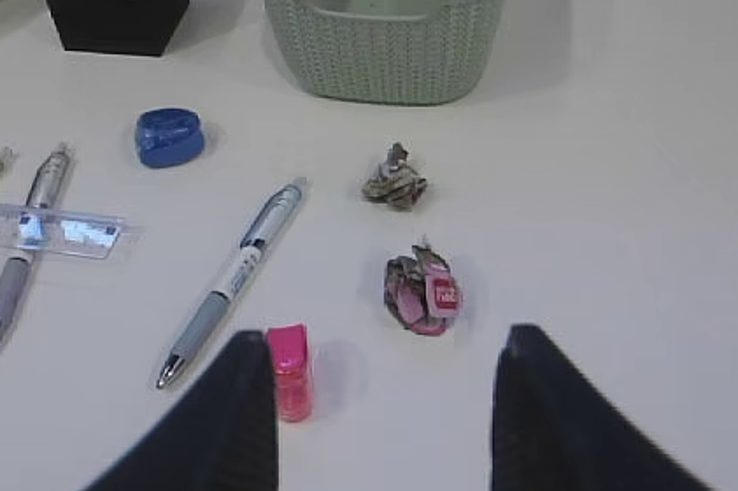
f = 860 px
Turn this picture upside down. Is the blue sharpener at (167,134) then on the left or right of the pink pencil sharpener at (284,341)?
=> right
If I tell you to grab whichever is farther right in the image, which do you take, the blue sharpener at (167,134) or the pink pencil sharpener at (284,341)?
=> the pink pencil sharpener
